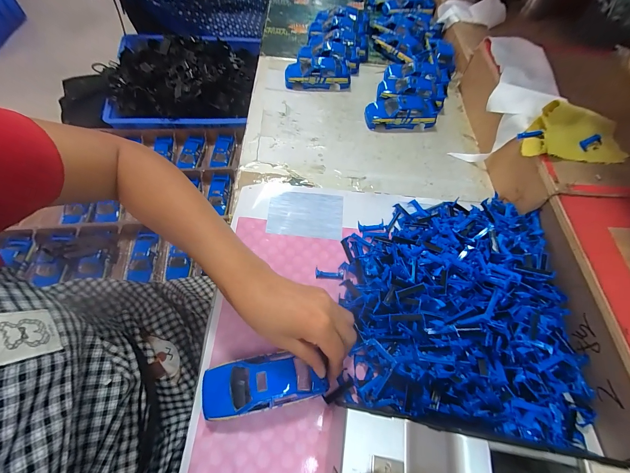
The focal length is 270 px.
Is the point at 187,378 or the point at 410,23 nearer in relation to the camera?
the point at 187,378

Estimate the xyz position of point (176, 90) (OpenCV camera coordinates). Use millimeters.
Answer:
(-369, -389, 733)

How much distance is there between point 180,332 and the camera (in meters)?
0.433

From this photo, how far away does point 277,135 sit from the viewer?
0.483 meters

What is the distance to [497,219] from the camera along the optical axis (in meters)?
0.382

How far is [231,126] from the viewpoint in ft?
2.521

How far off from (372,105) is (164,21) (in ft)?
2.545

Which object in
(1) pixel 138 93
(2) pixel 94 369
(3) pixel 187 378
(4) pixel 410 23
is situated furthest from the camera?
(1) pixel 138 93

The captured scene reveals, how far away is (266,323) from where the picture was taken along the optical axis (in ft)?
0.811

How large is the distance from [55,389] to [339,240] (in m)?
0.319

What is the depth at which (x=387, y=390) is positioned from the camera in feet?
0.973

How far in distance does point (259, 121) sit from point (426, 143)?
12.04 inches

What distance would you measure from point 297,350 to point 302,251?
0.142m

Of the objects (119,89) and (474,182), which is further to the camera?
(119,89)

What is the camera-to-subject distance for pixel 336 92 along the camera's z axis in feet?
1.805

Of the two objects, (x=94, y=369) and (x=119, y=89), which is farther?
(x=119, y=89)

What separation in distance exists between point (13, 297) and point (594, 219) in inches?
23.44

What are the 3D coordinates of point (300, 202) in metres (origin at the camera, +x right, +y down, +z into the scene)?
(-0.021, -0.050, 0.406)

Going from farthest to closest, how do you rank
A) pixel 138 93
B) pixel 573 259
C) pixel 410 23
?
1. pixel 138 93
2. pixel 410 23
3. pixel 573 259

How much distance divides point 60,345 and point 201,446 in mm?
161

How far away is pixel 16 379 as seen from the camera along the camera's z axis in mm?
192

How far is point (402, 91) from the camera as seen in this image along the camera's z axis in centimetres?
51.7

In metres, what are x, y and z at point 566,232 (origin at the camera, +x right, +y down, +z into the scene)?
(0.306, -0.005, 0.334)
